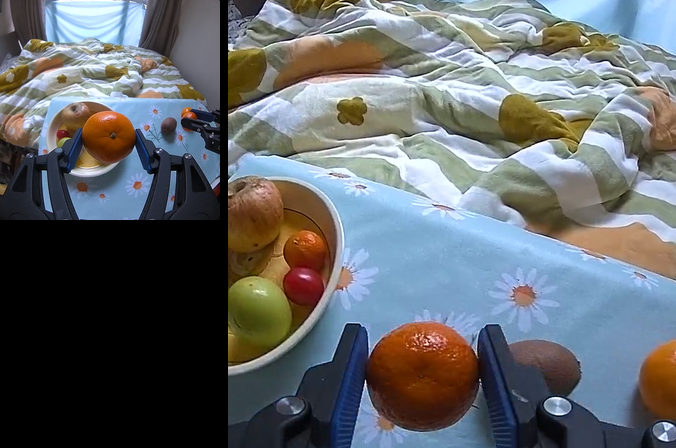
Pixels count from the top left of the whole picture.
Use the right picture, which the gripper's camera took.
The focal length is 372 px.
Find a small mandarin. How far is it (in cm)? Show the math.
Pixel: (304, 248)
Edge pixels: (303, 267), (309, 230)
Size in the image = √((309 - 303)² + (267 - 230)²) = 37 px
Physical size ≈ 3.1 cm
Depth = focal length · physical size / size in the image = 372 · 3.1 / 37 = 31.2 cm
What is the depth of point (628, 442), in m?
0.067
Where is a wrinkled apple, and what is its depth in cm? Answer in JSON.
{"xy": [248, 213], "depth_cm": 28.7}
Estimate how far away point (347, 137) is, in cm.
71.8
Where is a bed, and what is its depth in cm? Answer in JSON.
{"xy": [478, 102], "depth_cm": 67.0}
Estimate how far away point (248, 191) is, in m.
0.293
